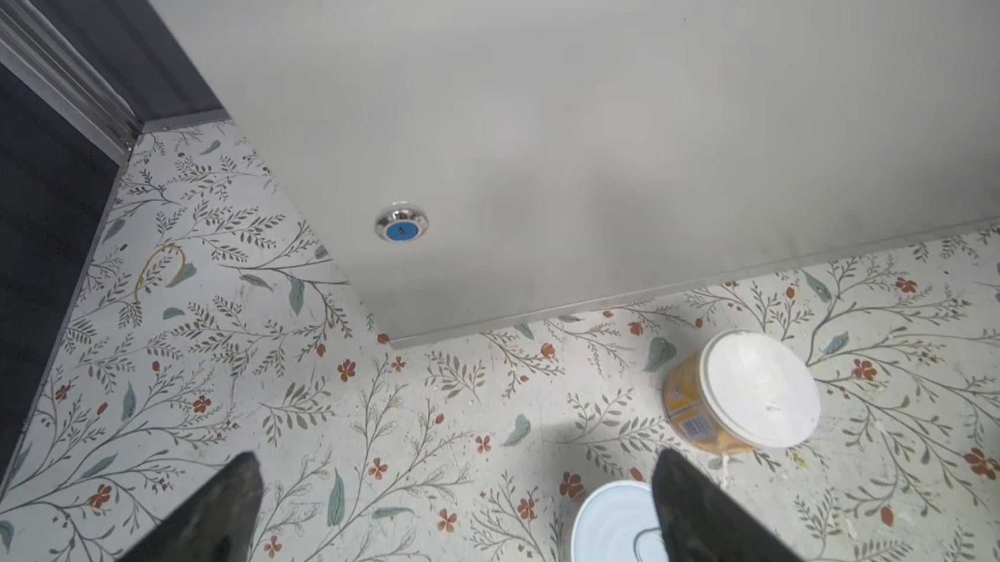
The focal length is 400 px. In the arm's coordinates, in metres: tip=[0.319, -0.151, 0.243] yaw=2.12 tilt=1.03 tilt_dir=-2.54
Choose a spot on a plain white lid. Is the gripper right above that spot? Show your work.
Plain white lid: pixel (756, 382)
Going straight down, the gripper lands at: (479, 501)
Error right in the picture ≈ 0.173 m
Error up in the picture ≈ 0.053 m
Picture right, in the arm's axes = (cos(yaw), sin(yaw)) = (cos(2.12), sin(2.12)) = (-0.522, 0.853)
Picture up, in the arm's axes = (-sin(yaw), cos(yaw)) = (-0.853, -0.522)
Move = error right × picture right + error up × picture up = 0.173 × (-0.522, 0.853) + 0.053 × (-0.853, -0.522) = (-0.136, 0.120) m
Target = tip + move = (0.319, -0.151) + (-0.136, 0.120) = (0.183, -0.031) m
Distance to move = √((-0.136)² + 0.120²) = 0.181 m
Lined up (within 0.02 m)? 0.181 ≥ 0.02, so no
